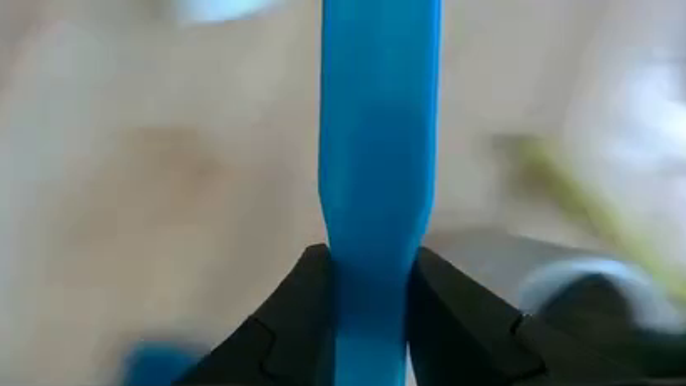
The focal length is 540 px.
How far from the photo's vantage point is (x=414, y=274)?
0.094m

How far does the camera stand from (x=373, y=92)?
87 millimetres

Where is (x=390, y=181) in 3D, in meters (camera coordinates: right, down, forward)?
(0.008, -0.002, 0.090)

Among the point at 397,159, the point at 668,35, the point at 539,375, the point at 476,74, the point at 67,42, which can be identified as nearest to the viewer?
the point at 539,375

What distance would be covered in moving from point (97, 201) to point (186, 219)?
3.7 cm

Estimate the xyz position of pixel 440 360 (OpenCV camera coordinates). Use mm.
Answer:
(14, 25, 82)

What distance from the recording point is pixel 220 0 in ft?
0.694

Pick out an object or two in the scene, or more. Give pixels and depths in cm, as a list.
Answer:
- blue brush (378, 121): 8.8 cm

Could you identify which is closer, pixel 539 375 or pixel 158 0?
pixel 539 375

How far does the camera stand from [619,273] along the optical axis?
23.4cm

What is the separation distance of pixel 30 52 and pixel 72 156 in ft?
0.143

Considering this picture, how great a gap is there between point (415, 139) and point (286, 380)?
0.147ft

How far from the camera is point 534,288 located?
0.230 meters

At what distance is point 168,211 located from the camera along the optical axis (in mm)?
235

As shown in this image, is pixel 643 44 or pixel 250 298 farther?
pixel 643 44

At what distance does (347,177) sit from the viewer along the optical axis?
90 mm

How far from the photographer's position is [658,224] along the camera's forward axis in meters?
0.335

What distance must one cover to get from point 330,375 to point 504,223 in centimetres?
22.9
